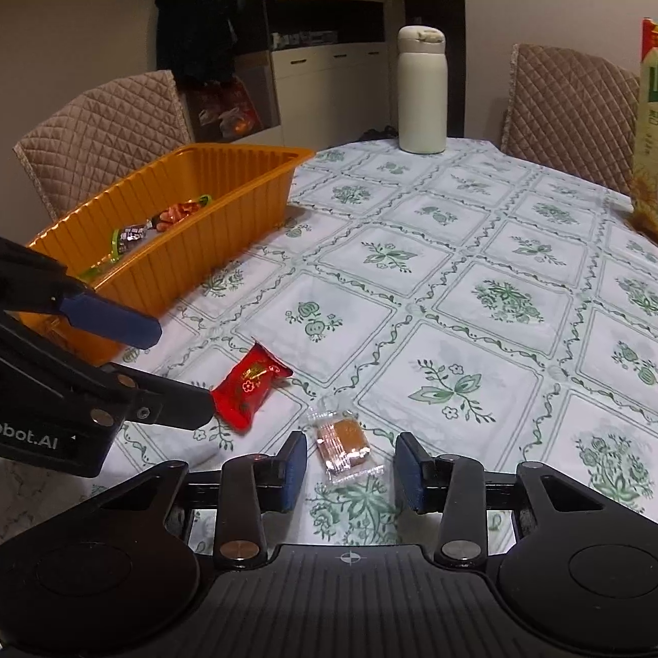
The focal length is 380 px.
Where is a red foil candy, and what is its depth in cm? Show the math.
Location: (239, 396)
Endpoints: (229, 372), (264, 400)
Apparent span = √((264 − 229)² + (400 − 372)²) = 45 px
Actual span ≈ 2.4 cm
Distance = focal length × actual span / apparent span = 380 × 2.4 / 45 = 20.3 cm
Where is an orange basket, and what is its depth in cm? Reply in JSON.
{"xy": [169, 275], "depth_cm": 24.6}
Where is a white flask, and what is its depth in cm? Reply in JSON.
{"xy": [422, 46], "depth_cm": 35.4}
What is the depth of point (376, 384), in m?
0.204
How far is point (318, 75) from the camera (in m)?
1.947
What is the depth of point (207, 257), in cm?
27.3
